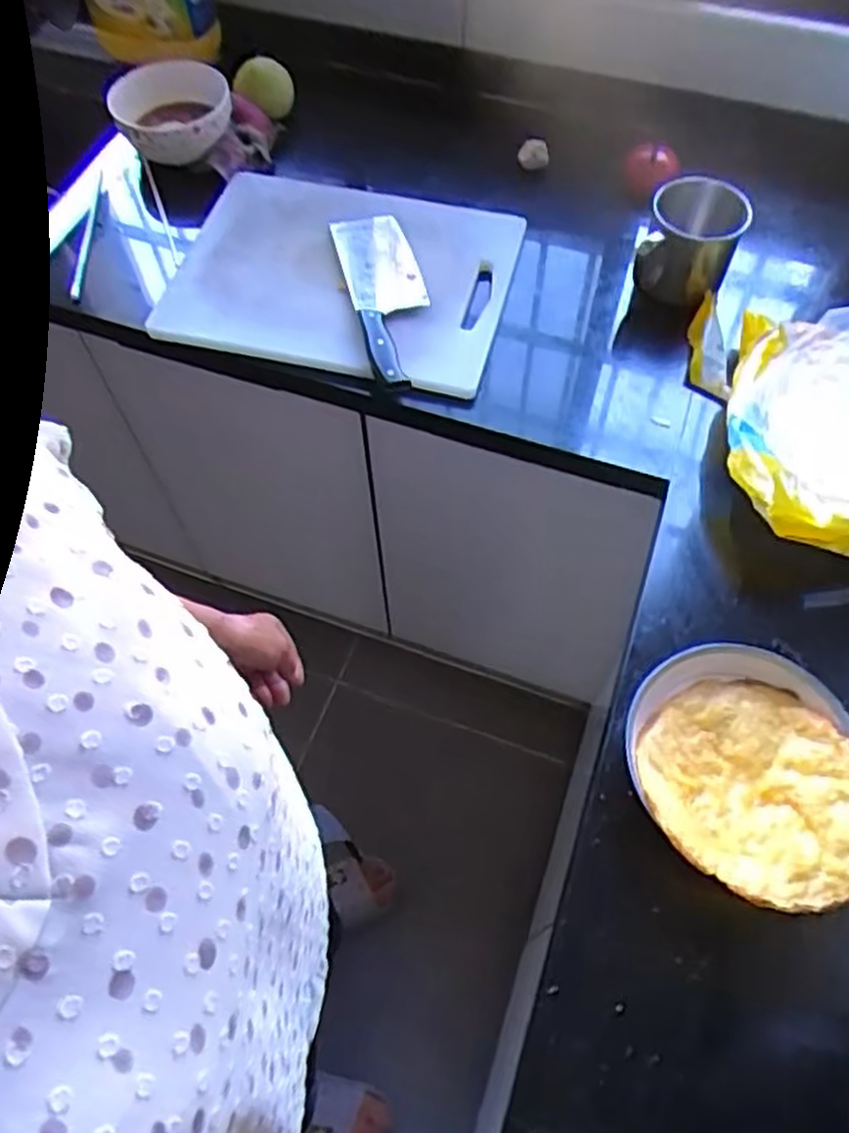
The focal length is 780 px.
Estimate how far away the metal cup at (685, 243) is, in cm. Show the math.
Edge pixels: (713, 178), (670, 308)
Actual span ≈ 15.6 cm
Span in pixels = sqrt((713 - 670)^2 + (308 - 178)^2) = 137 px
Distance = focal length * actual span / span in pixels = 780 * 15.6 / 137 = 88.8 cm
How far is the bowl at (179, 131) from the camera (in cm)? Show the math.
Edge pixels: (107, 108), (232, 108)
Actual span ≈ 15.2 cm
Span in pixels = 232 - 107 = 125 px
Distance = focal length * actual span / span in pixels = 780 * 15.2 / 125 = 94.8 cm
